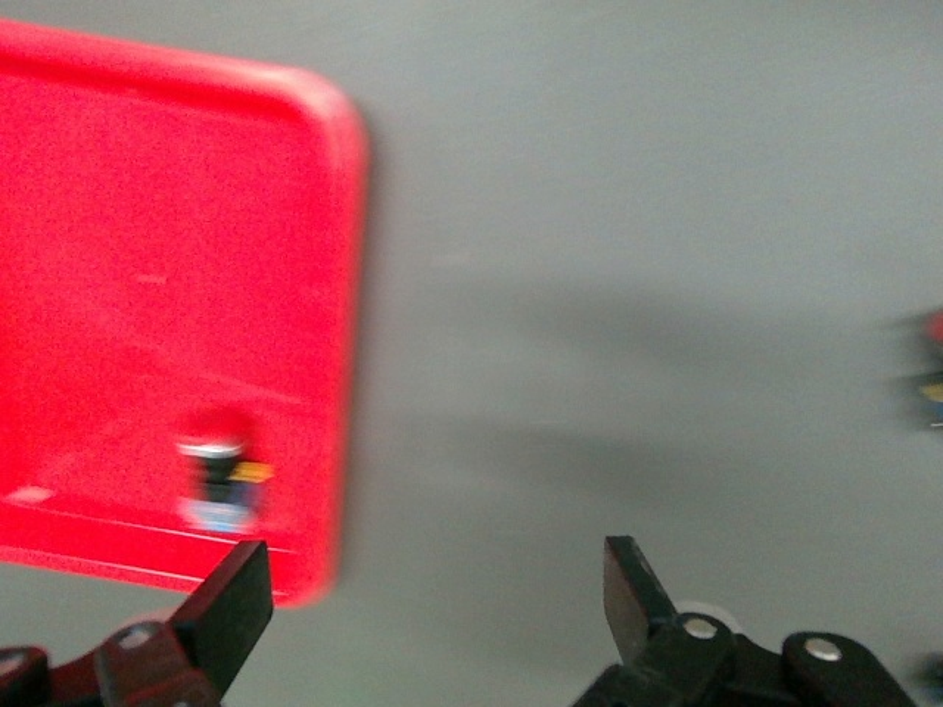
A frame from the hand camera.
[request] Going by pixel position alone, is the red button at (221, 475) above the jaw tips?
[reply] Yes.
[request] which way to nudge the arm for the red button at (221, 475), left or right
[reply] Left.
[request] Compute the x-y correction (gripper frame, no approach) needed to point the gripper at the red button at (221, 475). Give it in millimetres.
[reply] 150 millimetres to the left, then 27 millimetres down.
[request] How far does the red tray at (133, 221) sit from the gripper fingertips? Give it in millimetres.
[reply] 284 millimetres.
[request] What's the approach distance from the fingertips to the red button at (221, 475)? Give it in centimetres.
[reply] 19.1 centimetres.
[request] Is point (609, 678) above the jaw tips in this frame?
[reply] No.
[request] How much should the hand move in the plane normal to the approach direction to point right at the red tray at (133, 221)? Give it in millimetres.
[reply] 187 millimetres to the left, then 127 millimetres up.
